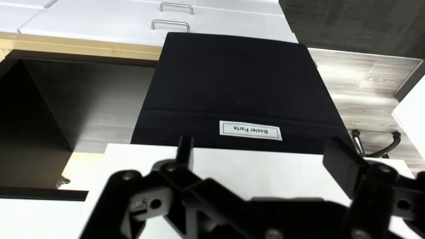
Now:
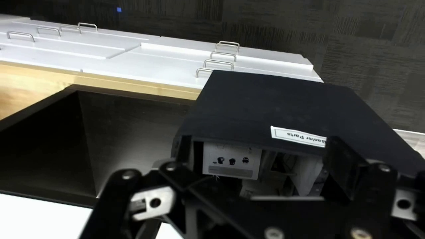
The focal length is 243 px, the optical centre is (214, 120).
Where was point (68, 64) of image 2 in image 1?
[0, 23]
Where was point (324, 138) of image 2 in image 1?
[268, 128]
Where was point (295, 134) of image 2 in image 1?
[240, 128]
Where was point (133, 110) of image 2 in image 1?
[90, 75]
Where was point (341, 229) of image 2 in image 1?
on the gripper
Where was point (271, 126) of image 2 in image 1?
[220, 121]
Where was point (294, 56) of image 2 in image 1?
out of view
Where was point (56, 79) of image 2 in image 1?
out of view
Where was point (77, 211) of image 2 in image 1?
[54, 205]
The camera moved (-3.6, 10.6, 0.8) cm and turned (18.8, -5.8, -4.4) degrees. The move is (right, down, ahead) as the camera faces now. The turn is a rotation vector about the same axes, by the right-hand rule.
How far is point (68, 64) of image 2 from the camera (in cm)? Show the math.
Match in image 1: (0, 23)
Lens distortion: small
With the camera's turn undone = (0, 23) rotated by (-18.8, 5.8, 4.4) degrees = (58, 98)
Disparity in y = 98 - 64 = 34 px
Pixels from centre = 98 - 120 = -22 px
Depth = (focal length * move down - pixels from centre * move ahead) / disparity = (243 * 10.6 - (-22) * 0.8) / 34 = (2575.8 - (-17.6)) / 34 = 2593.4 / 34 = 76.3 cm
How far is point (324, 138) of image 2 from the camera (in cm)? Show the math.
Match in image 1: (268, 128)
Lens distortion: small
With the camera's turn undone = (268, 128) rotated by (-18.8, 5.8, 4.4) degrees = (296, 219)
Disparity in y = 219 - 138 = 81 px
Pixels from centre = 219 - 120 = 99 px
Depth = (focal length * move down - pixels from centre * move ahead) / disparity = (243 * 10.6 - 99 * 0.8) / 81 = (2575.8 - 79.2) / 81 = 2496.6 / 81 = 30.8 cm
